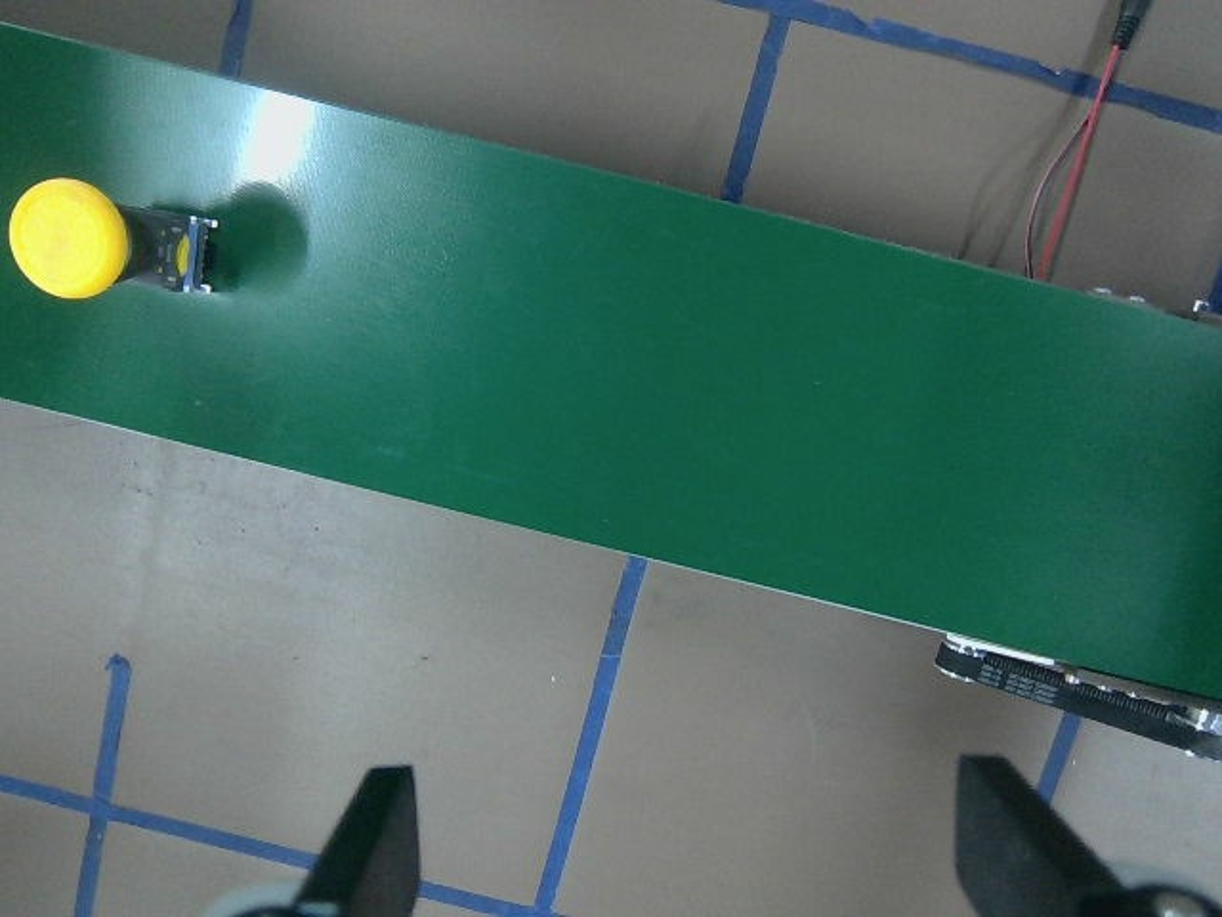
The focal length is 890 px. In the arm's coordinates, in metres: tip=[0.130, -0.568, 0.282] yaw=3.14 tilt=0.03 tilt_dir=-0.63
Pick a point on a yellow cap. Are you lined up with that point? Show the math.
Yellow cap: at (69, 239)
Going straight down, the gripper lands at: (655, 547)
Error right in the picture ~ -0.192 m
Error up in the picture ~ 0.122 m
Picture right, in the arm's axes = (cos(yaw), sin(yaw)) = (cos(3.14), sin(3.14)) = (-1.000, 0.002)
Picture up, in the arm's axes = (-sin(yaw), cos(yaw)) = (-0.002, -1.000)
Move = error right * picture right + error up * picture up = -0.192 * (-1.000, 0.002) + 0.122 * (-0.002, -1.000) = (0.192, -0.122) m
Target = tip + move = (0.130, -0.568) + (0.192, -0.122) = (0.322, -0.690) m
Length of the move = sqrt(0.192**2 + (-0.122)**2) = 0.227 m
Lined up (within 0.02 m)? 0.227 >= 0.02, so no
